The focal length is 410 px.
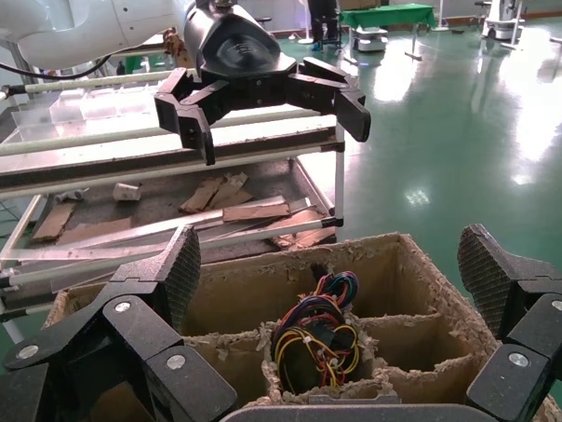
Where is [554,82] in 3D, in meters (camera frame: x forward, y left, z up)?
(4.251, -2.973, 1.399)

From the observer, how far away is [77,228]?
1.607 metres

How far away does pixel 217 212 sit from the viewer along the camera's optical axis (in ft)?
5.258

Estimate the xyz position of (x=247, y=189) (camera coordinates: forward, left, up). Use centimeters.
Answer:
(177.4, 14.1, 9.2)

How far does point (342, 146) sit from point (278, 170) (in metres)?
0.695

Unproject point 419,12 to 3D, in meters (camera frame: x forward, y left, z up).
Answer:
(5.717, -1.983, 2.841)

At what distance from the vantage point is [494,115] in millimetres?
3600

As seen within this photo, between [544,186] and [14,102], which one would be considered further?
[544,186]

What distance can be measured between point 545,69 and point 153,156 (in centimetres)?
520.2

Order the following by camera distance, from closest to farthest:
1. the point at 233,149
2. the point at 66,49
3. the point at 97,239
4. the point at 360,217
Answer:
the point at 66,49
the point at 233,149
the point at 97,239
the point at 360,217

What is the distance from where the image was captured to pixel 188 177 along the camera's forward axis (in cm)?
191.3

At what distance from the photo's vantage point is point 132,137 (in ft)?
3.609

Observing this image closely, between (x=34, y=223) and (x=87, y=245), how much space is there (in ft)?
1.305

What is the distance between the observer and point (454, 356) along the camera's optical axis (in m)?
0.386

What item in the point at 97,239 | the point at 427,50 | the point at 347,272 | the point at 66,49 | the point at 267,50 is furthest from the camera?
the point at 427,50

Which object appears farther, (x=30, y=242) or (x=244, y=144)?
(x=30, y=242)

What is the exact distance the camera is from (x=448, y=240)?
2144 mm

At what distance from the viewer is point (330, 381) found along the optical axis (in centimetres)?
35.1

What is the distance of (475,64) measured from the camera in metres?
5.020

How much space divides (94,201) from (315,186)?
95.5 cm

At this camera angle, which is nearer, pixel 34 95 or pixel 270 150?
pixel 270 150

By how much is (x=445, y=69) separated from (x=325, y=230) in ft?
14.259

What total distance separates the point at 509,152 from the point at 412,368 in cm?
303.4
